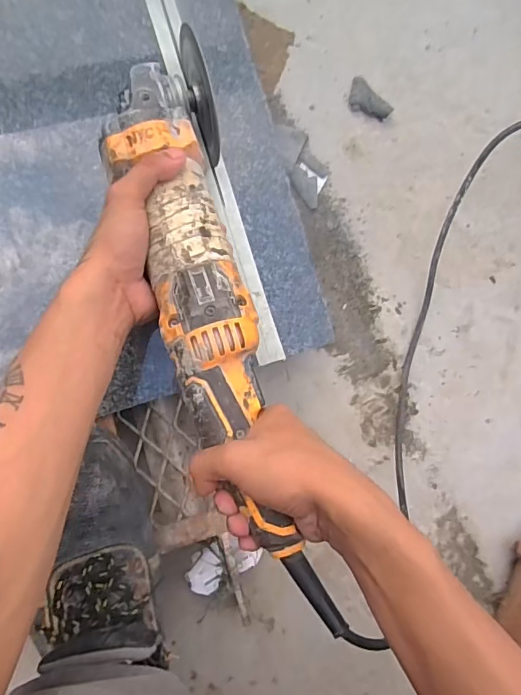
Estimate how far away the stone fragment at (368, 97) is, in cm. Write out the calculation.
Opposite edges: (352, 79), (389, 116)
Physical size ≈ 5.4 cm
Size in pixels = sqrt((389 - 352)^2 + (116 - 79)^2) = 52 px
Focal length ≈ 480 px
Distance from the camera = focal length * physical size / size in pixels = 480 * 5.4 / 52 = 49.8 cm
